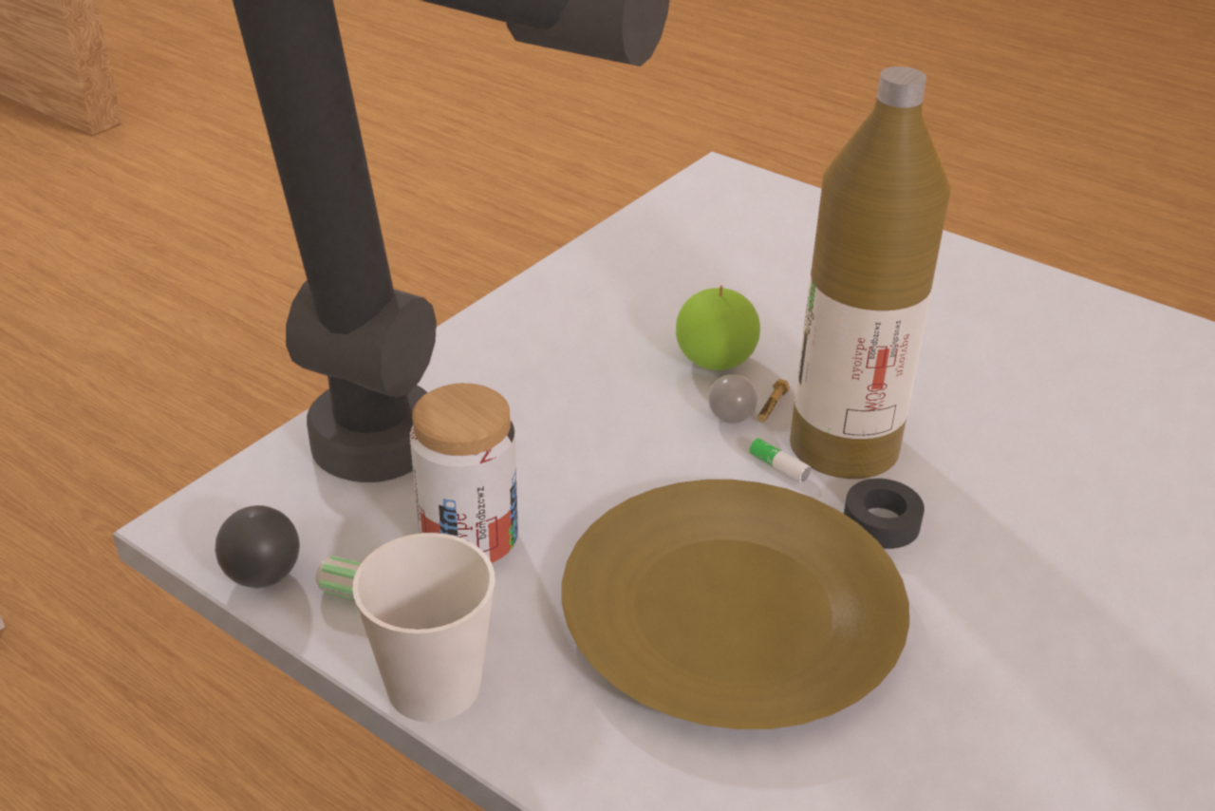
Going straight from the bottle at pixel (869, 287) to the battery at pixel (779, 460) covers 0.168 m.
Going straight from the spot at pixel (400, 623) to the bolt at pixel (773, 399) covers 0.389 m.
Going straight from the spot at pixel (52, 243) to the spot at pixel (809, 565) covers 2.136 m.
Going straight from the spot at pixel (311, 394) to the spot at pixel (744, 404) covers 1.332 m.
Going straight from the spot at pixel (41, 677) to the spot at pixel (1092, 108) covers 2.652 m.
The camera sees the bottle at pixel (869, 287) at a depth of 0.920 m.
